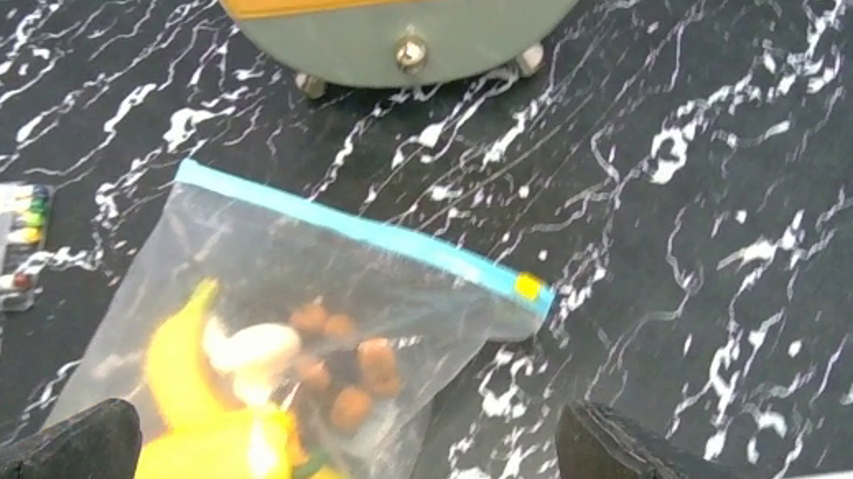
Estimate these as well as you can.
**Quick check: fingertips to the teal zipper at <417, 246>, along the approach axis, how far? I need it in metres.**
0.242 m

**If I wanted my jaws lined up with the teal zipper at <417, 246>, how far would I slide sideways? I need it in metres.**
0.032 m right

